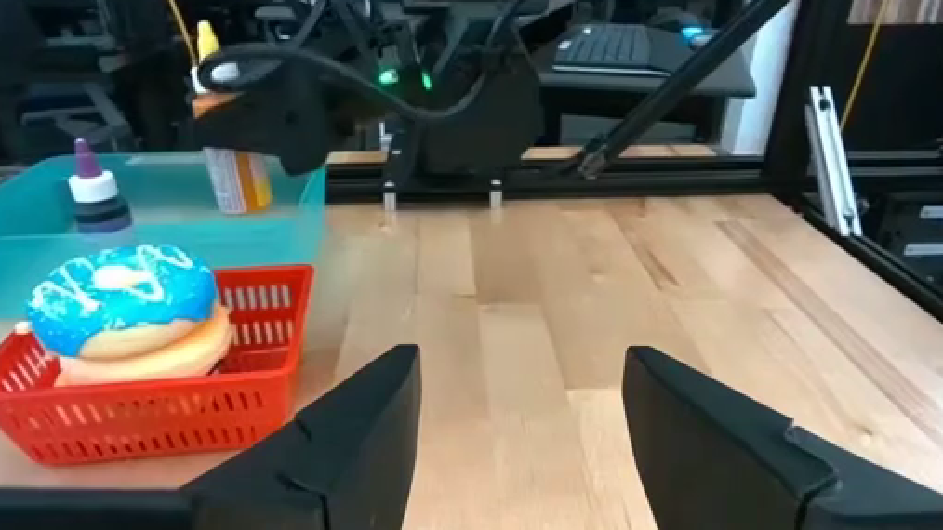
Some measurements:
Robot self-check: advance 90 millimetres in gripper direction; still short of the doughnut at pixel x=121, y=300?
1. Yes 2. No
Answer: 1.
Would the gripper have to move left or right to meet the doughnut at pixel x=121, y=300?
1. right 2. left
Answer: 2.
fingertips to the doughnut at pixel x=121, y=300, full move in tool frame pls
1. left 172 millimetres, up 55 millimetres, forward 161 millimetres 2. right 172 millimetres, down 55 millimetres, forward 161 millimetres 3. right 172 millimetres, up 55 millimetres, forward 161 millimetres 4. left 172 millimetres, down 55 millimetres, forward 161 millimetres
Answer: 4.
